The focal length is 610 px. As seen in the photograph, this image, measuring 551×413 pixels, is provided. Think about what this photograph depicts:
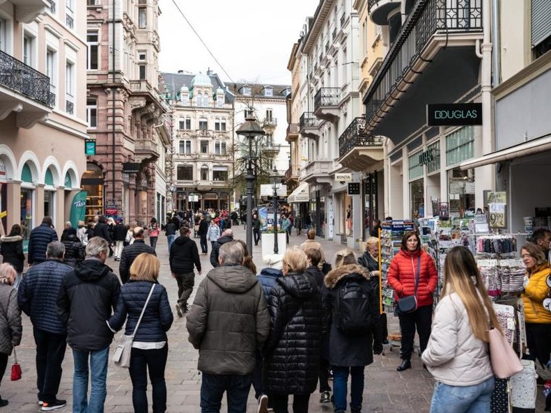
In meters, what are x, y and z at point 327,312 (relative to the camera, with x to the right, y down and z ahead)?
(0.51, 1.05, 6.05)

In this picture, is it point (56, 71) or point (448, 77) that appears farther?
point (56, 71)

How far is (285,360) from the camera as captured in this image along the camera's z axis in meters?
5.10

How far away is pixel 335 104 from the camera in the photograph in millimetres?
33168

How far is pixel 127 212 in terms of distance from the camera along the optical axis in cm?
3930

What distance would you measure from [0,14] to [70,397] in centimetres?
1514

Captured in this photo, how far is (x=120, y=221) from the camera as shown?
25.4 metres

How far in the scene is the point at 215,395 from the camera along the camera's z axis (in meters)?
4.85

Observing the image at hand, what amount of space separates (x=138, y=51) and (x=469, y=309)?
42.9 meters

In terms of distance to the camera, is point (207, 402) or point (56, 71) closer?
point (207, 402)

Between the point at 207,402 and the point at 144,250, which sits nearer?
the point at 207,402

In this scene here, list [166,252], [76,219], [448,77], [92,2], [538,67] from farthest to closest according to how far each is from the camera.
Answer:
1. [92,2]
2. [166,252]
3. [76,219]
4. [448,77]
5. [538,67]

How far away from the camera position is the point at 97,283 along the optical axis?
18.8 feet

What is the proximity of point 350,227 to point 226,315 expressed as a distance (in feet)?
87.3

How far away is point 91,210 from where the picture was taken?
117ft

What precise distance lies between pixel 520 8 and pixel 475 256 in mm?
5008

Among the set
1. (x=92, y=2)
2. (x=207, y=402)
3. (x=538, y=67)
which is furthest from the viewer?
(x=92, y=2)

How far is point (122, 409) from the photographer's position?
6340 millimetres

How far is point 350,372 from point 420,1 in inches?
354

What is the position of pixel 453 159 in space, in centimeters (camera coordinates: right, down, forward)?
(402, -107, 1379)

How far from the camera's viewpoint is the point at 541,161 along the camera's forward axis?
1003 cm

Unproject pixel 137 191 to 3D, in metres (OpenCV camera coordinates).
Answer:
(-10.05, -1.12, 43.83)

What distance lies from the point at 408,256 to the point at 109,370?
4.23 metres
